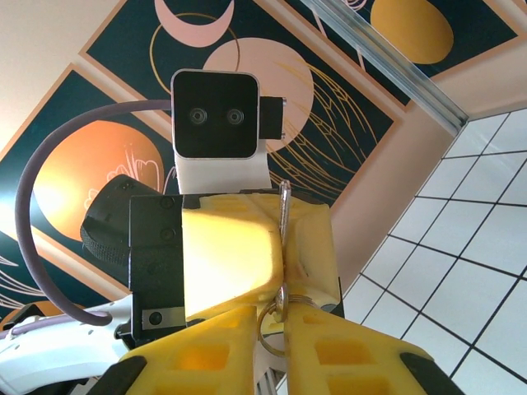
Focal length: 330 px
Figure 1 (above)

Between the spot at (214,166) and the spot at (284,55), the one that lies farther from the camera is the spot at (284,55).
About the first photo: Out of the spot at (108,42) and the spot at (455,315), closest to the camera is the spot at (455,315).
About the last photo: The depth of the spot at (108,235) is 0.216 m.
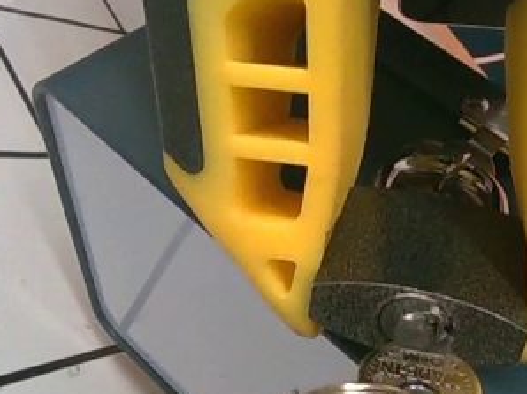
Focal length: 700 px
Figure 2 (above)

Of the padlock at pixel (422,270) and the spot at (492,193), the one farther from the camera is the spot at (492,193).
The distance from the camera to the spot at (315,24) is 0.086 m.
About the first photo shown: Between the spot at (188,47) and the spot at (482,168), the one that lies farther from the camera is the spot at (188,47).
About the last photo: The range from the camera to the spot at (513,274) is 0.101 m.
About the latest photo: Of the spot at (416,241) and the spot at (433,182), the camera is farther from the spot at (433,182).
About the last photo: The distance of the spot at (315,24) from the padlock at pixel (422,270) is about 0.039 m.
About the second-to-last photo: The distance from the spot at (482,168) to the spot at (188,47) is 0.613 m.
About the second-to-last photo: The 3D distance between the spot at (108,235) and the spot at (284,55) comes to 0.619 m.
